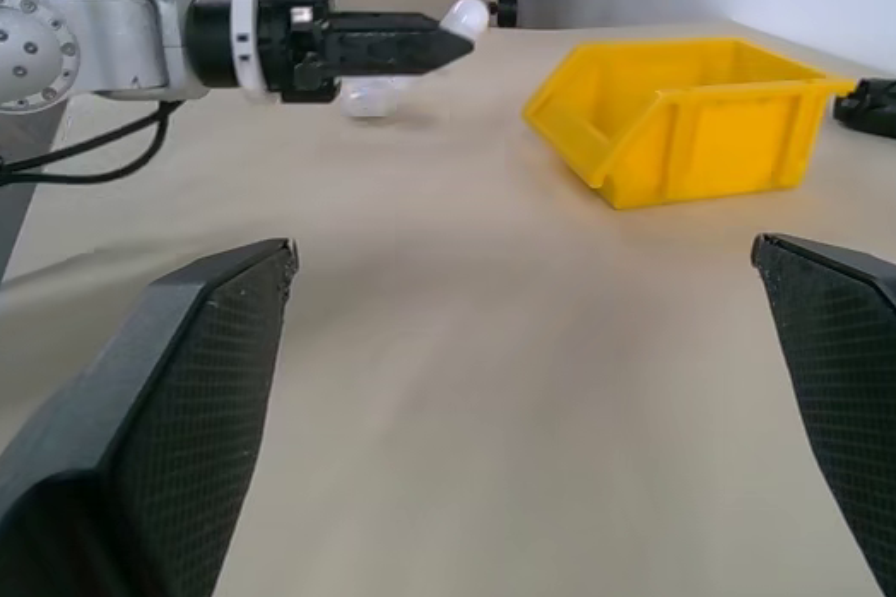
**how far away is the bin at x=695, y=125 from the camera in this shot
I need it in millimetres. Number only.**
417

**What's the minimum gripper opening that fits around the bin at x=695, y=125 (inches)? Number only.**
7.7

